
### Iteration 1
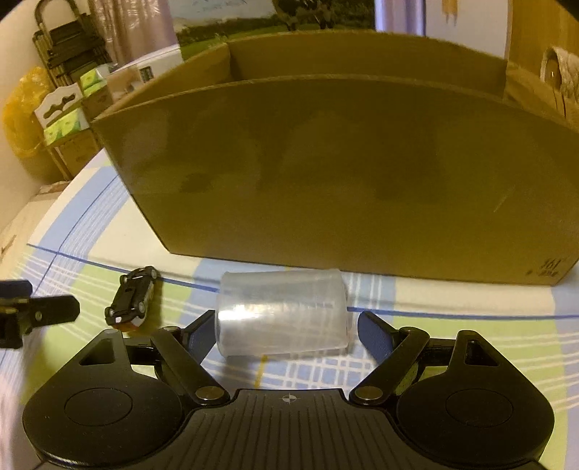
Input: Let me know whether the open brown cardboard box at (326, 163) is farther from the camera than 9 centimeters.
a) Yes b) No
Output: a
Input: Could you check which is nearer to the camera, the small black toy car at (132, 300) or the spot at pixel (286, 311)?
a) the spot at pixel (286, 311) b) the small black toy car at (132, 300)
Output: a
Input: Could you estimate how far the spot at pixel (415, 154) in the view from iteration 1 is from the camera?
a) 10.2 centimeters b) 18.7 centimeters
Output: a

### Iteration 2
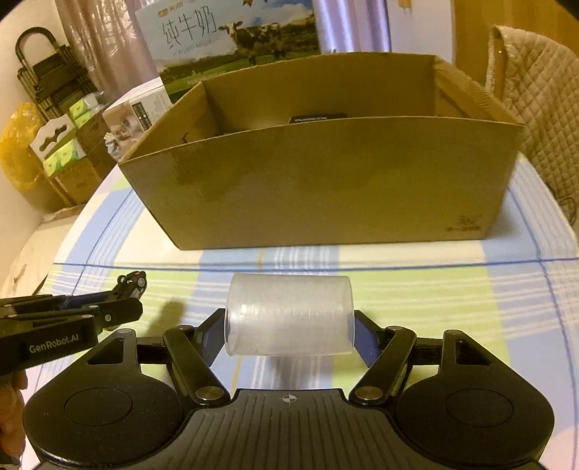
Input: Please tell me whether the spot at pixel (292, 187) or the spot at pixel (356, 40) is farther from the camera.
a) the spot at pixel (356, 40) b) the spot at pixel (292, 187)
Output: a
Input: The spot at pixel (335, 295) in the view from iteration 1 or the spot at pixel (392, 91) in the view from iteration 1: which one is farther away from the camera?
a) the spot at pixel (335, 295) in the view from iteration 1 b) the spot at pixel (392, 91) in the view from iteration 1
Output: a
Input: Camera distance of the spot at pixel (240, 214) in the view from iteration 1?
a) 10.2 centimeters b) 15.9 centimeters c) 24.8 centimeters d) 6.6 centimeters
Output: b

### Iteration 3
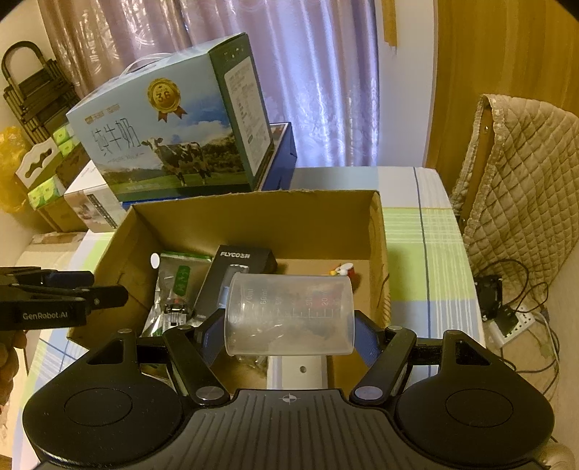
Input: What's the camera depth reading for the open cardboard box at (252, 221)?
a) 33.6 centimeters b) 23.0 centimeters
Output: a
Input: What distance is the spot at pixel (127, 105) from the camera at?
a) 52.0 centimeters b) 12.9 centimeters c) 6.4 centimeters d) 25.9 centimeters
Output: d
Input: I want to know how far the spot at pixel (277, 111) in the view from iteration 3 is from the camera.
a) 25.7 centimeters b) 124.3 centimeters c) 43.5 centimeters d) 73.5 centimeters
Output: b
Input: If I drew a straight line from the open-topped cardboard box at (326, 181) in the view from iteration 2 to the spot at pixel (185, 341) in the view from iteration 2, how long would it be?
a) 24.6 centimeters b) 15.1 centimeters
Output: b
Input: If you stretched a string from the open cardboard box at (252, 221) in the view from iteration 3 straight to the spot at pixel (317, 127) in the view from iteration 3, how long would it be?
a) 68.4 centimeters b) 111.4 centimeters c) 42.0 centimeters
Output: b
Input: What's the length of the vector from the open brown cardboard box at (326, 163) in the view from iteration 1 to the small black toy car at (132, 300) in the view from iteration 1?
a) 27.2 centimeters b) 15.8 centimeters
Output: b
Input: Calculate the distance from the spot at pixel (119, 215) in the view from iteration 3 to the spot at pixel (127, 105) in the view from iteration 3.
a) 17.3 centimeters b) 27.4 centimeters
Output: b
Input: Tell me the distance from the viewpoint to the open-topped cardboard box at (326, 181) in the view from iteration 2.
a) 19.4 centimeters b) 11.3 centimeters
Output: a
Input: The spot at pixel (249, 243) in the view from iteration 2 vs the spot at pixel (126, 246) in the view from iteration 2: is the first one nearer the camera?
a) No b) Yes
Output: b
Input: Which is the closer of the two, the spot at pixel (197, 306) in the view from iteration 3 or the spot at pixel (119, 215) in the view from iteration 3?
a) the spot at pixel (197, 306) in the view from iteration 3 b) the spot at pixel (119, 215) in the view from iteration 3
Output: a
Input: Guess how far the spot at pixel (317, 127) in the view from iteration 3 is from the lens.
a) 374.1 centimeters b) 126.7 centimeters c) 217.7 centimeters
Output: b
